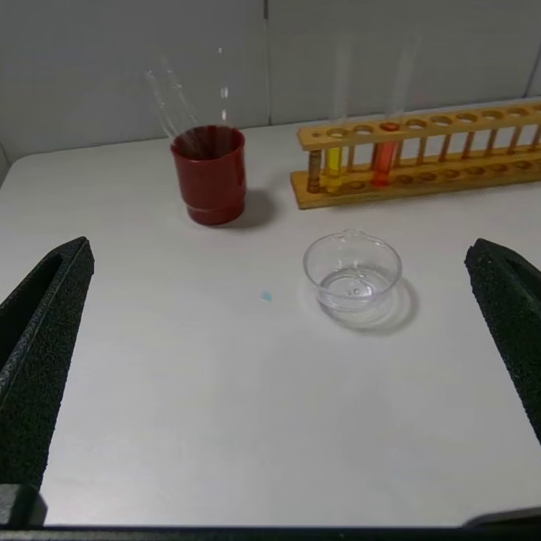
From the camera, how far is the dark red cup at (x=210, y=145)?
[A] 16.3 cm
[B] 56.4 cm
[C] 104.9 cm
[D] 30.3 cm
-> B
I need the width of the dark red cup at (x=210, y=145).
[A] 7.2 cm
[B] 31.0 cm
[C] 15.0 cm
[D] 64.3 cm
-> A
longest dimension the dark red cup at (x=210, y=145)
[A] 23.5 cm
[B] 11.4 cm
[C] 5.5 cm
[D] 2.7 cm
-> B
